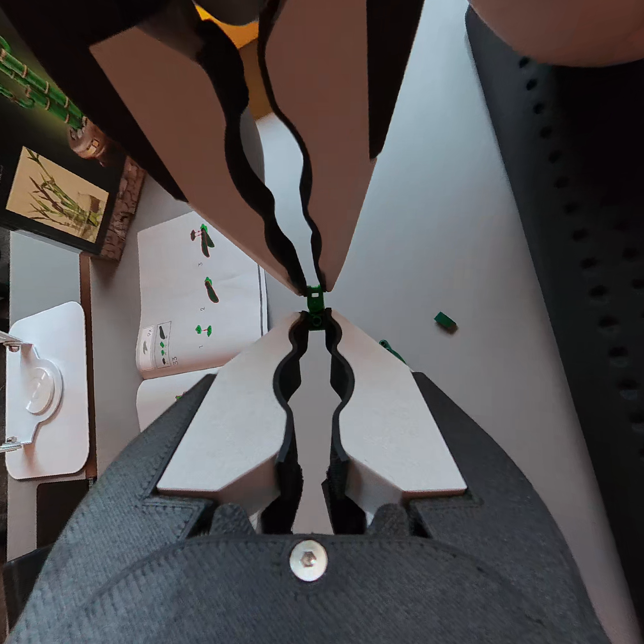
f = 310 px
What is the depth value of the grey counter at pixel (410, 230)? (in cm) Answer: About 29.6 cm.
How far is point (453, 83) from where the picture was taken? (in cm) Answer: Point (453, 83) sits about 30.7 cm away.
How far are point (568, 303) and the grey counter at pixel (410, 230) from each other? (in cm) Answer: Approximately 13.6 cm.
